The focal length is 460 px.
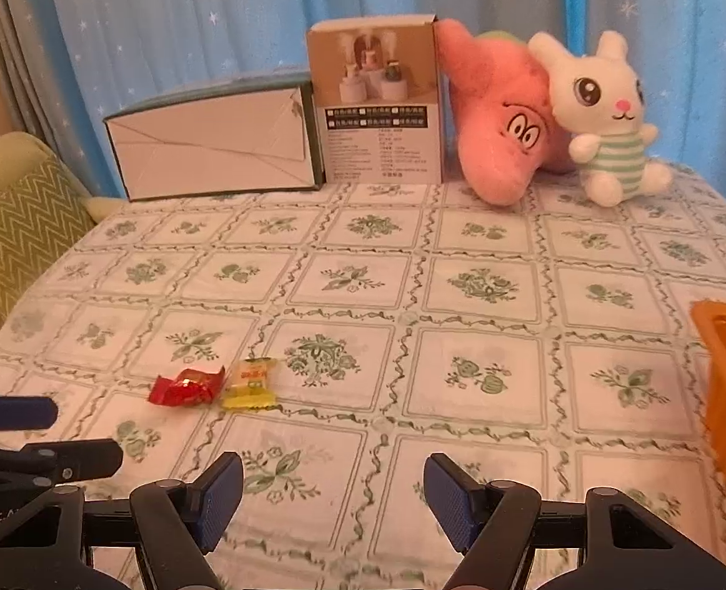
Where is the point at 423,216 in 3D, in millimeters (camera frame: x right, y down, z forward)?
(58, -76, 447)

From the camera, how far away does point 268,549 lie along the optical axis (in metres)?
0.199

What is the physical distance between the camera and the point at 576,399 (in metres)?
0.254

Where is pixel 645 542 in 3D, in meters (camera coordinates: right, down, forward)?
(0.053, 0.043, 0.065)

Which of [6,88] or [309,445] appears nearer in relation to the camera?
[309,445]

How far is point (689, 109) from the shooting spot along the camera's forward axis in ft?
1.778

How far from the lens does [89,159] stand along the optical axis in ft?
3.934

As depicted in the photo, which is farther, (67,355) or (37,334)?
(37,334)

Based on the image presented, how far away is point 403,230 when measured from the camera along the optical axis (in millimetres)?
424

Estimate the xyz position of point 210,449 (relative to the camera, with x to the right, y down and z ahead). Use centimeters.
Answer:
(-8.8, 8.8, 25.0)

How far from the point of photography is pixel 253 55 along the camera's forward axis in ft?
2.653

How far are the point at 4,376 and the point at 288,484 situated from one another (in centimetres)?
28.8

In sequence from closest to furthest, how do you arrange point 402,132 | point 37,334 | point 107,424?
1. point 107,424
2. point 37,334
3. point 402,132

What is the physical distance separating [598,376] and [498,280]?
0.112 meters

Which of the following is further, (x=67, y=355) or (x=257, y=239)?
(x=257, y=239)

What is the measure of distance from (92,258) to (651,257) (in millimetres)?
564

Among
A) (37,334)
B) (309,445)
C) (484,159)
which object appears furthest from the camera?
(484,159)

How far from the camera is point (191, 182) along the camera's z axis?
542 millimetres

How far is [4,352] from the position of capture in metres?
0.342

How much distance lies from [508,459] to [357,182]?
1.242 ft

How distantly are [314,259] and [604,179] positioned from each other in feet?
0.975

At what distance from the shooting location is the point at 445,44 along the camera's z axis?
0.431 metres

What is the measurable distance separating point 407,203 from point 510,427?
11.28 inches
